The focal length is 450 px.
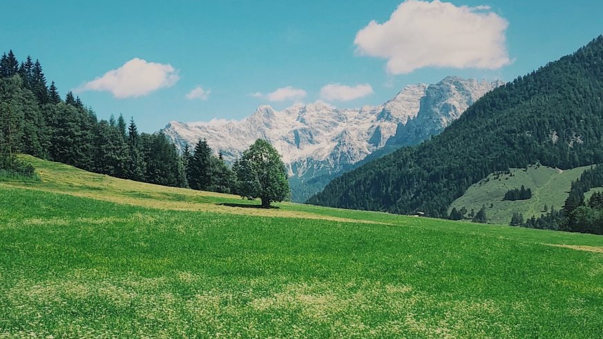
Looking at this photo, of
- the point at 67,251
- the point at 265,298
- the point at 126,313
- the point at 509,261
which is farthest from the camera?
the point at 509,261

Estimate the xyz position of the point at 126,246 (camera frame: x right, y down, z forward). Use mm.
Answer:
(-13168, 5835, 32886)

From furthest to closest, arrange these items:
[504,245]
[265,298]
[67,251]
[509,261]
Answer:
[504,245]
[509,261]
[67,251]
[265,298]

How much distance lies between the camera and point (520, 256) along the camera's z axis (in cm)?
4238

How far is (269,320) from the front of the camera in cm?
1848

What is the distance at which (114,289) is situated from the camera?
21.3 meters

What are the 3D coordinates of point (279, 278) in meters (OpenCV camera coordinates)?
(-1.36, 6.66, 26.89)

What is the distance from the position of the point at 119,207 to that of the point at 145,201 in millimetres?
15494

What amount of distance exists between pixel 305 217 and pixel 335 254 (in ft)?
97.5

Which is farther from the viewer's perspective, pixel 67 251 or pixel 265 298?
pixel 67 251

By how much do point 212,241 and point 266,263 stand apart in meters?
8.66

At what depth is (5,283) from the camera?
66.6 feet

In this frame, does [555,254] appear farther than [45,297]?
Yes

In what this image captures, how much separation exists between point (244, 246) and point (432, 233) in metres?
28.3

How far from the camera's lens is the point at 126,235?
121ft

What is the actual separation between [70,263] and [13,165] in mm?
62632

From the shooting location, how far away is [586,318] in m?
22.7

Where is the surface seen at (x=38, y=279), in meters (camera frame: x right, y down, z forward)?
(-13.39, 5.61, 21.89)

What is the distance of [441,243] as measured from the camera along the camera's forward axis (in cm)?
4695

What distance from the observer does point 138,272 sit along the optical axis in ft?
83.9

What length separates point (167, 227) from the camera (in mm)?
42854

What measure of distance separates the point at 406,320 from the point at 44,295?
1607cm

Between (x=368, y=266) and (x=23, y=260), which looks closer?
(x=23, y=260)
